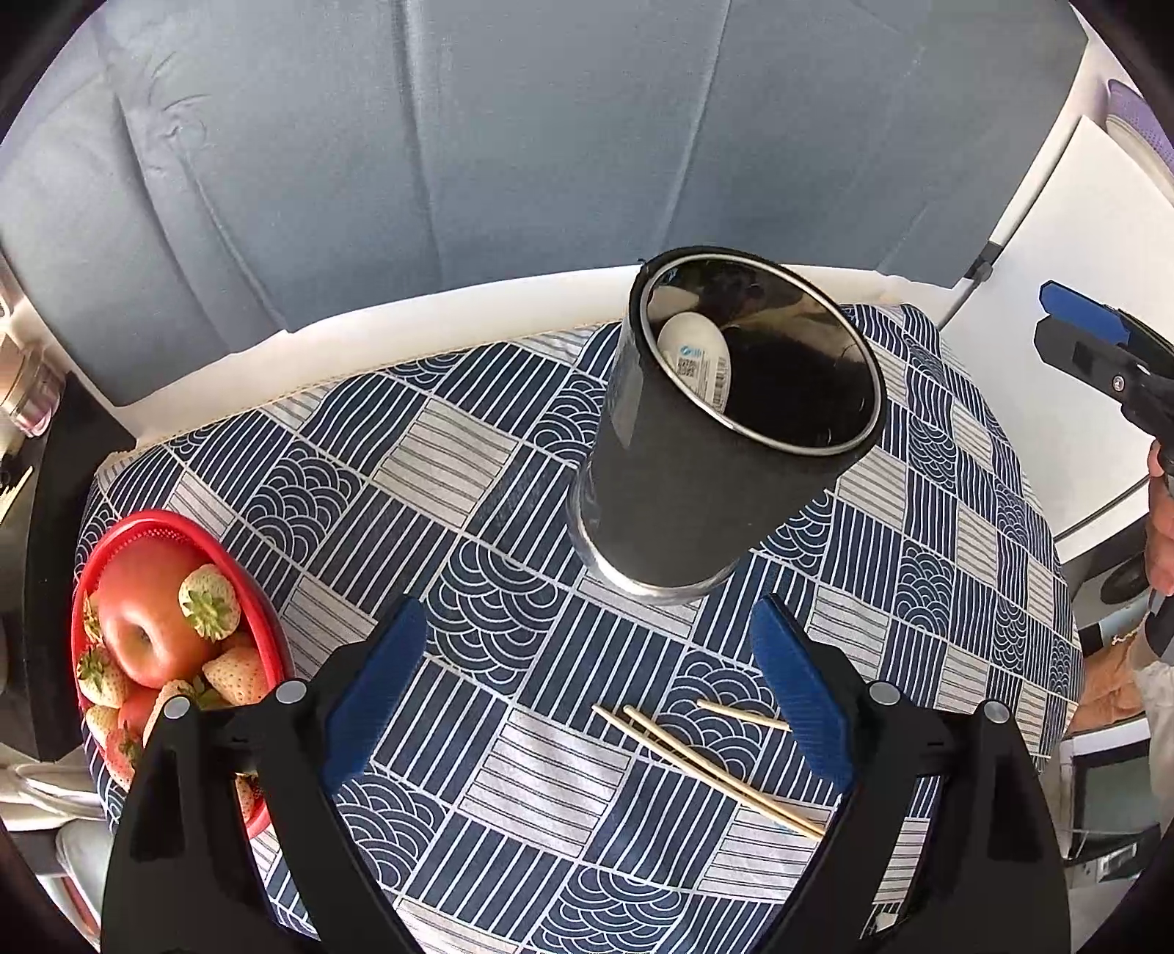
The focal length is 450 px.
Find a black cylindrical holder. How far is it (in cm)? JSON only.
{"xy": [704, 500], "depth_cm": 15.5}
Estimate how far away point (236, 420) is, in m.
0.27
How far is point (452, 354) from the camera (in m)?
0.32
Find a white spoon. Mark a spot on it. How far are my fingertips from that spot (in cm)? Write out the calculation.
Where the fingertips would meet: at (584, 595), depth: about 13.1 cm
White spoon: at (693, 357), depth: about 18.7 cm
Forward = object depth - fingertip depth = 18.7 - 13.1 = 5.6 cm
Right of the fingertips: about 4.7 cm
Down from the fingertips: about -8.7 cm
Total distance = sqrt(forward^2 + right^2 + down^2) = sqrt(5.6^2 + 4.7^2 + (-8.7)^2) = 11.4 cm
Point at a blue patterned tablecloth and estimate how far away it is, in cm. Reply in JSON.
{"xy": [477, 771], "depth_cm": 20.2}
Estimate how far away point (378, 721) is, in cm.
7.8
